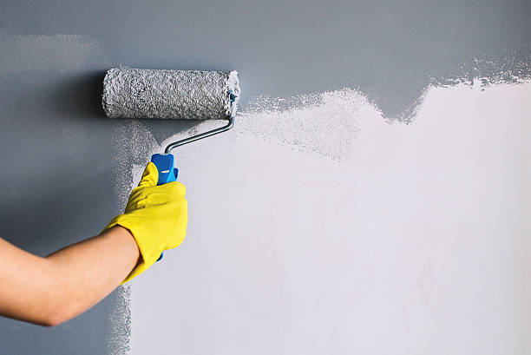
Need to know how long the blue plastic handle at pixel x=165, y=173 is before moving on. Round it. Answer in a sentence.
The overall length of the blue plastic handle at pixel x=165, y=173 works out to 6 inches.

What is the true 3D distance from the metal rod at pixel x=200, y=135 to the blue plastic handle at pixel x=165, y=173? Round it. Answer in a sentence.
The distance of the metal rod at pixel x=200, y=135 from the blue plastic handle at pixel x=165, y=173 is about 3 inches.

With the gripper opened to 3 inches, will the paint roller fit between the fingers?
No

Determine the physical width of the yellow rubber glove. Round it. Answer in a sentence.
The span of the yellow rubber glove from edge to edge is 4 inches.

How wide does the hand have to open to take the blue plastic handle at pixel x=165, y=173? Round it. Answer in a sentence.
The blue plastic handle at pixel x=165, y=173 is roughly 1 inch across.

what is distance between the yellow rubber glove at pixel x=154, y=218 and the glove cuff at pixel x=141, y=246
Round it. Answer in a sentence.
As the crow flies, the yellow rubber glove at pixel x=154, y=218 to the glove cuff at pixel x=141, y=246 is 3 inches.

